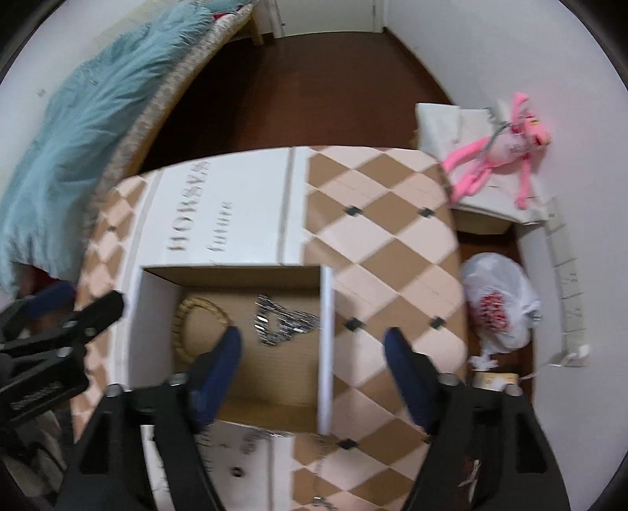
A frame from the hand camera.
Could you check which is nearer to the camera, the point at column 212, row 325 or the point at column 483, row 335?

The nearer one is the point at column 212, row 325.

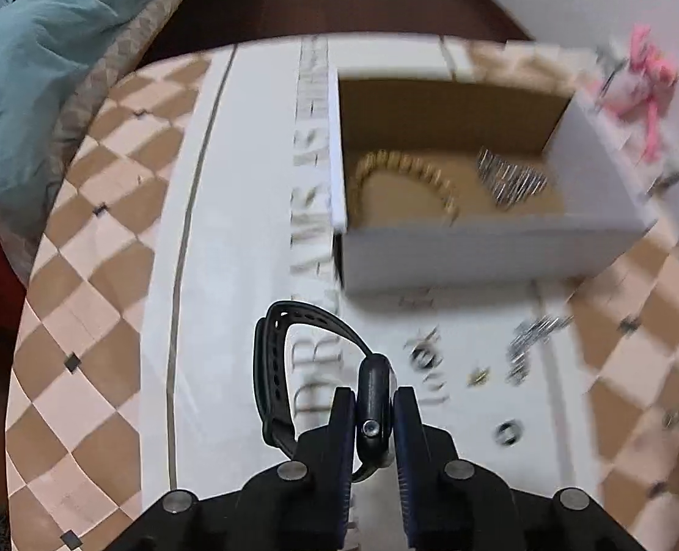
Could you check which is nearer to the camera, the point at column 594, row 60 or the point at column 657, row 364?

The nearer one is the point at column 657, row 364.

